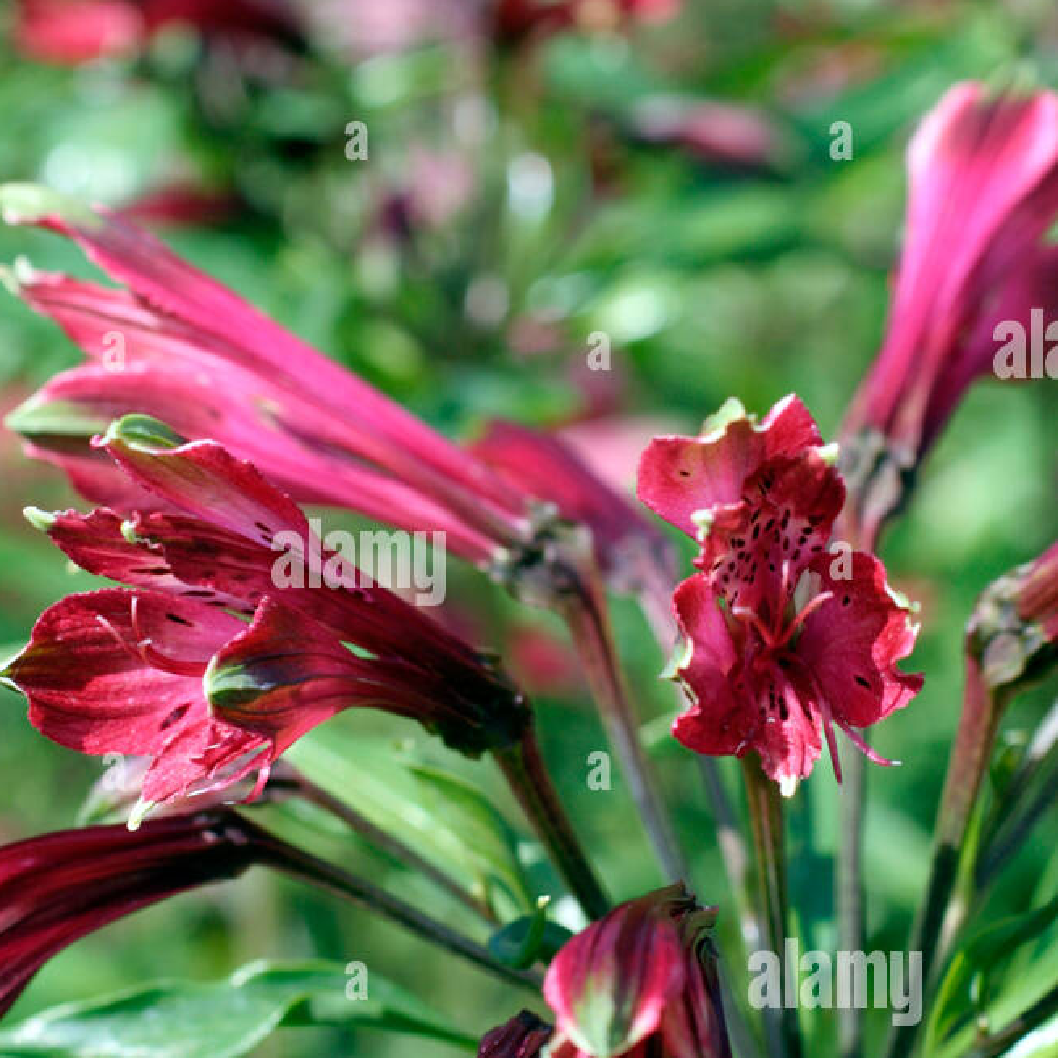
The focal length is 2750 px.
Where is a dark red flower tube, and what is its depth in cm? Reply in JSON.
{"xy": [233, 632], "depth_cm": 21.9}
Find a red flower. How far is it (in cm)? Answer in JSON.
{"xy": [235, 390], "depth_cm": 24.2}
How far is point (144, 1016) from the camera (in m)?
0.254
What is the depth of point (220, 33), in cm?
38.7
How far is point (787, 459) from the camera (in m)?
0.204
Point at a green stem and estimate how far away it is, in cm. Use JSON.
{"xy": [936, 892], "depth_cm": 23.9}
